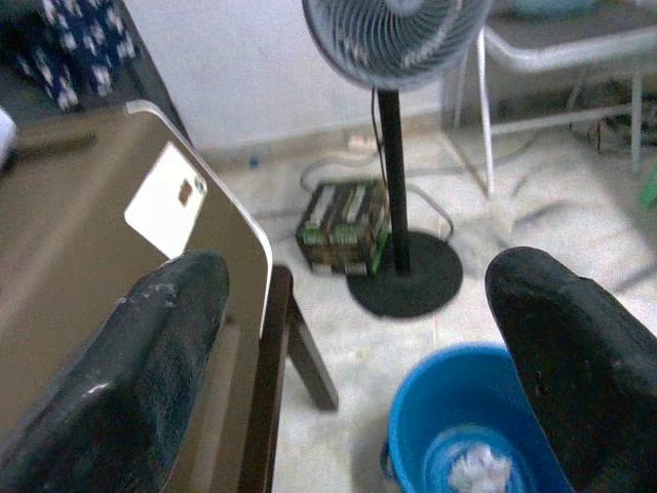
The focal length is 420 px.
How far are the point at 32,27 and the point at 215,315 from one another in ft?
3.205

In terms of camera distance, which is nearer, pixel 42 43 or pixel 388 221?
pixel 42 43

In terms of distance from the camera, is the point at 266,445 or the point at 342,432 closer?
the point at 266,445

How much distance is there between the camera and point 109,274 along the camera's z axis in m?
0.259

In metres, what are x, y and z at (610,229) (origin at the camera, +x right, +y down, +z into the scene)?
(0.704, -0.046, 1.039)

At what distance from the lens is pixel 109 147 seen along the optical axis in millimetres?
295

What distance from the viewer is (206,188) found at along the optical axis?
37.8 cm

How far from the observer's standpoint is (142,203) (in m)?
0.301

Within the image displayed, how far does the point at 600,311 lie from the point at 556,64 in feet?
3.621

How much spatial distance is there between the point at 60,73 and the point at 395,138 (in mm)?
706

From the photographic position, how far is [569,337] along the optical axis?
70mm

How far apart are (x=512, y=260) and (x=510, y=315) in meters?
0.012

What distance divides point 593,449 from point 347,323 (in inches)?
37.03

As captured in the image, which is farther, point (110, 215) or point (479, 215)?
point (479, 215)

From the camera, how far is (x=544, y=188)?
1.183 m

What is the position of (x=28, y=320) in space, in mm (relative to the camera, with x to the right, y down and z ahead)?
(-152, 37, 210)

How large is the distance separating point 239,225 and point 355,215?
24.91 inches

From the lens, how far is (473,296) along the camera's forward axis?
3.222 feet

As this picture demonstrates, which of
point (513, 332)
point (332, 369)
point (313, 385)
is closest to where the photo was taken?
point (513, 332)

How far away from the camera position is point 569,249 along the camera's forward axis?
102.4 cm

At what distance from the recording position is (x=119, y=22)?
1041 millimetres

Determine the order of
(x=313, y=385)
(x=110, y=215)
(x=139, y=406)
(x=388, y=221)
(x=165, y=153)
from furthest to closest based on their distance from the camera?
(x=388, y=221)
(x=313, y=385)
(x=165, y=153)
(x=110, y=215)
(x=139, y=406)

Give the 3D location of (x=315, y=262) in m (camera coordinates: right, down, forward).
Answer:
(-0.036, 0.038, 1.082)
